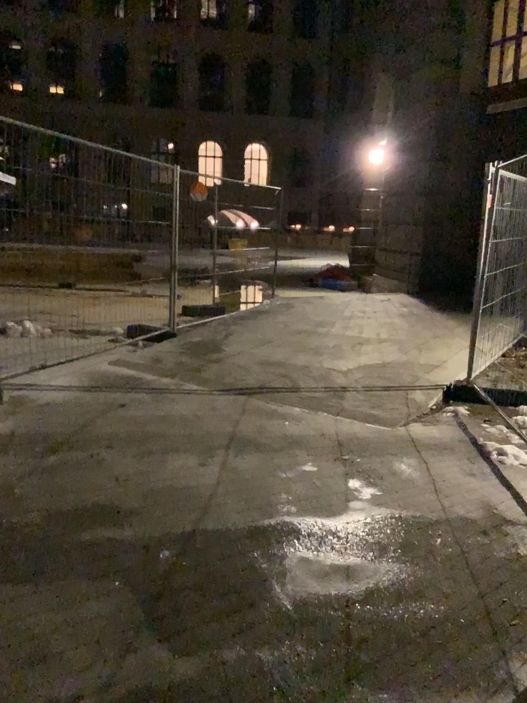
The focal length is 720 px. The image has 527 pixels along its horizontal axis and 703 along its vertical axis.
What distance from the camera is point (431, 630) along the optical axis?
8.25ft

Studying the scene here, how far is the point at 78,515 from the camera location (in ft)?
10.7

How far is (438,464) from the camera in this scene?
4359mm

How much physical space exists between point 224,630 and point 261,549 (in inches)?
25.3

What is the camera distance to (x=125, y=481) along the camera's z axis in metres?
3.70

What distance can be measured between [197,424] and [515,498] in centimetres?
204

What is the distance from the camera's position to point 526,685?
2235 mm

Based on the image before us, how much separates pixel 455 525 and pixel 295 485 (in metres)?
0.84

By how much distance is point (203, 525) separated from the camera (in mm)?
3230

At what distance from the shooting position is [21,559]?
280cm

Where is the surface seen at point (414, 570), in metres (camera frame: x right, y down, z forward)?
(0.62, 0.90, 2.97)

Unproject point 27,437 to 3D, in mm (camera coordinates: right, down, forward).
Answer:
(-1414, 519, 4286)

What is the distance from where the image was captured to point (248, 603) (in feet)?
8.53

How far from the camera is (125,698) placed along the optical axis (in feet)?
6.69

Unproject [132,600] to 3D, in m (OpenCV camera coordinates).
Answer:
(-0.47, 0.90, 2.56)
